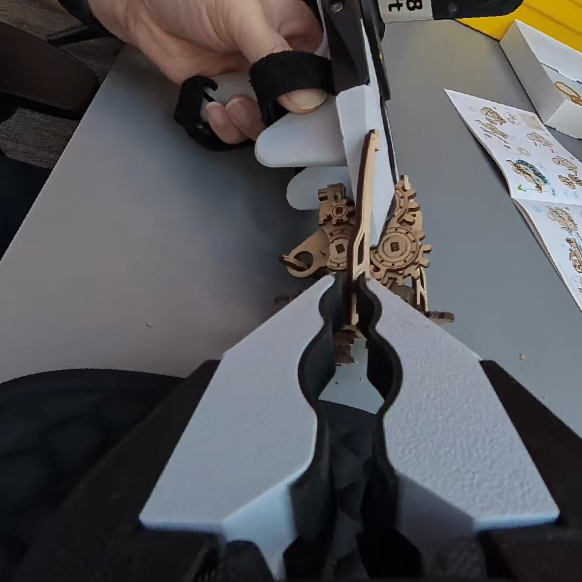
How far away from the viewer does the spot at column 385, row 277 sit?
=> 172 mm.
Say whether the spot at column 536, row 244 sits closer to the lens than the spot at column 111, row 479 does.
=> No.
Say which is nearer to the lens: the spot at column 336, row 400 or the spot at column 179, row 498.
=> The spot at column 179, row 498.
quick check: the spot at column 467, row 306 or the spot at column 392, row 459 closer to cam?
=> The spot at column 392, row 459.
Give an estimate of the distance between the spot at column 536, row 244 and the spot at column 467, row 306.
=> 121 mm.
